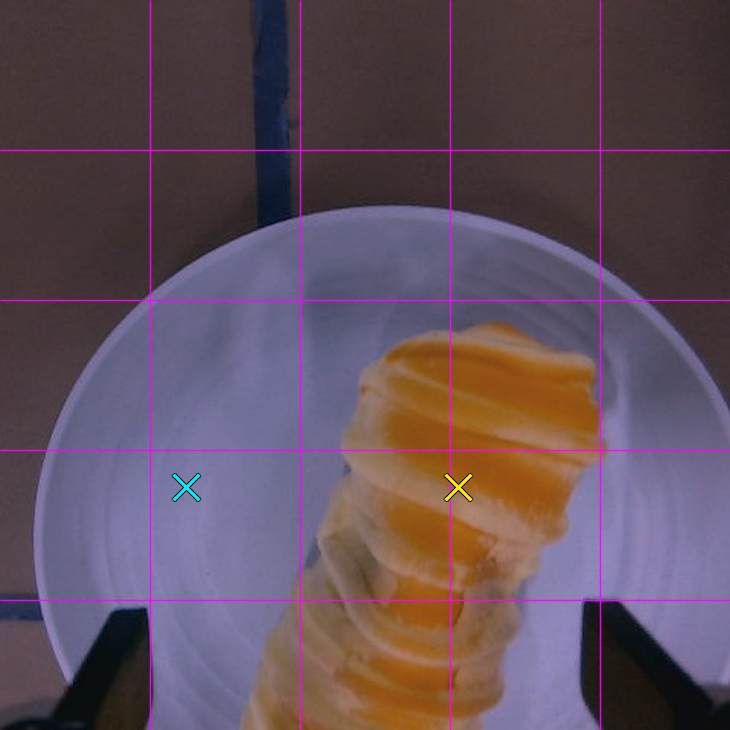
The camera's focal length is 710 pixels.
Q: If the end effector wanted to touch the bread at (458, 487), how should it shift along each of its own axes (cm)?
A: Move the gripper 2.2 centimeters right, 3.1 centimeters up and 0.2 centimeters forward.
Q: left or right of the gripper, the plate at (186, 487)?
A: Confirmed: left.
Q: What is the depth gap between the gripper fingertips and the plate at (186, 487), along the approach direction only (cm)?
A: 5.7 centimeters along the approach axis.
